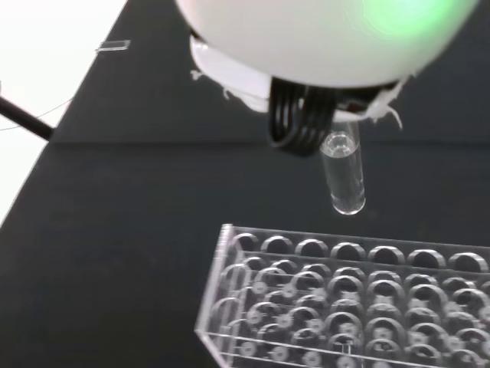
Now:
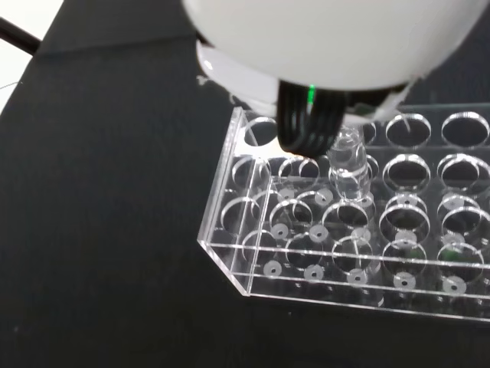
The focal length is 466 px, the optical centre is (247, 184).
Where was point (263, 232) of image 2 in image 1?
[239, 317]
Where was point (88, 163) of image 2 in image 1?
[94, 246]
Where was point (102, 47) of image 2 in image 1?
[109, 142]
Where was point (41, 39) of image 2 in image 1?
[54, 127]
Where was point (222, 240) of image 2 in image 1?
[211, 328]
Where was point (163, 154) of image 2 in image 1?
[159, 242]
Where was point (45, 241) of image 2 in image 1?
[55, 312]
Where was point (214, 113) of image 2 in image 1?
[202, 211]
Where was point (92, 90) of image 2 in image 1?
[99, 180]
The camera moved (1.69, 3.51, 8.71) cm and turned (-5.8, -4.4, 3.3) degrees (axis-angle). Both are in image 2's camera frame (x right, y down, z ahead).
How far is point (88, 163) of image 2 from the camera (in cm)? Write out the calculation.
In image 1: (94, 246)
Lens distortion: small
Corrected for the turn = (94, 246) rotated by (5.8, 4.4, -3.3) degrees = (136, 205)
Disparity in x = 136 - 88 = 48 px
Pixels from centre = 136 - 247 = -111 px
Depth = (focal length * move right - pixels from centre * move ahead) / disparity = (466 * 1.69 - (-111) * 8.71) / 48 = (787.54 - (-966.81)) / 48 = 1754.35 / 48 = 36.5 cm
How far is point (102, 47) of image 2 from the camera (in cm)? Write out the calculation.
In image 1: (109, 142)
Lens distortion: small
Corrected for the turn = (109, 142) rotated by (5.8, 4.4, -3.3) degrees = (142, 102)
Disparity in y = 102 - 47 = 55 px
Pixels from centre = 102 - 184 = -82 px
Depth = (focal length * move down - pixels from centre * move ahead) / disparity = (466 * 3.51 - (-82) * 8.71) / 55 = (1635.66 - (-714.22)) / 55 = 2349.88 / 55 = 42.7 cm
